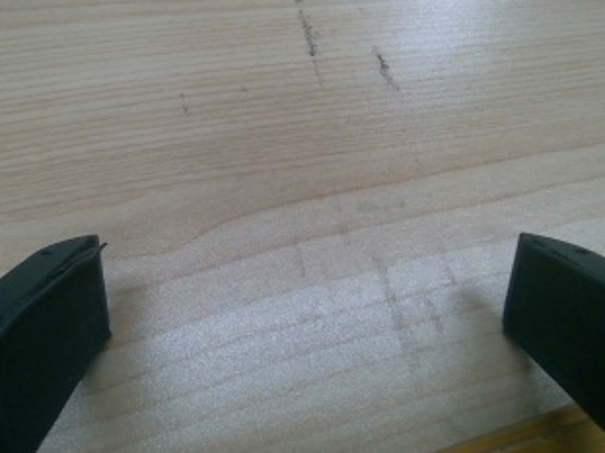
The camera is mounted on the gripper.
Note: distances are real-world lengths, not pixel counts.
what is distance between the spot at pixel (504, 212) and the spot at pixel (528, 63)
Around 5.9 centimetres.
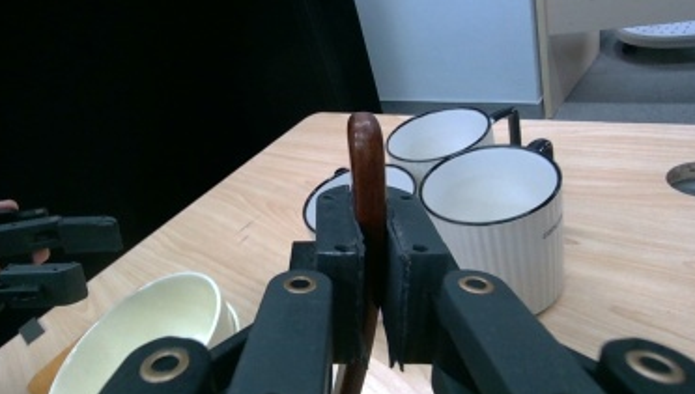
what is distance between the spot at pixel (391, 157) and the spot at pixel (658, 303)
Around 20.3 centimetres.
